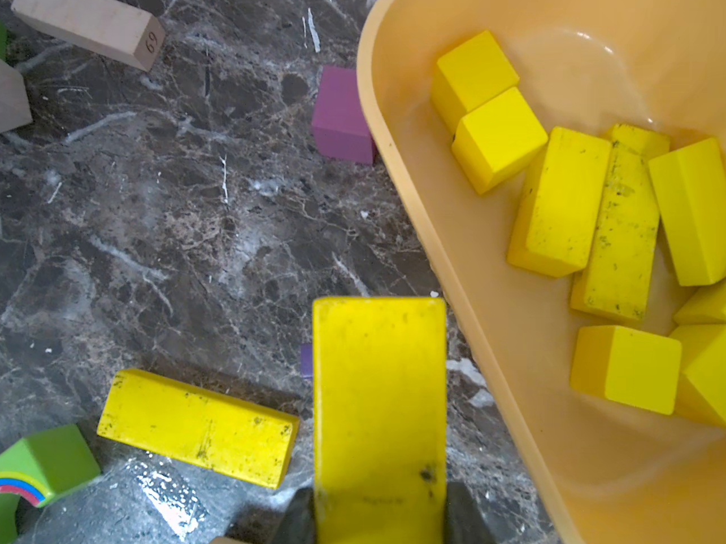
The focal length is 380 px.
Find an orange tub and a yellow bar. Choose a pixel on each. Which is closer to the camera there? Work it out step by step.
Orange tub: pixel (704, 519), depth: about 15.6 cm
Yellow bar: pixel (379, 340), depth: about 8.2 cm
Depths: 8.2 < 15.6
Closer to the camera: yellow bar
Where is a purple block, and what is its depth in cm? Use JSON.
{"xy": [342, 138], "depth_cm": 18.6}
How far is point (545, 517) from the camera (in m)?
0.187
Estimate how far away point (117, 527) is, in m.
0.188
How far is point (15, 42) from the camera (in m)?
0.219
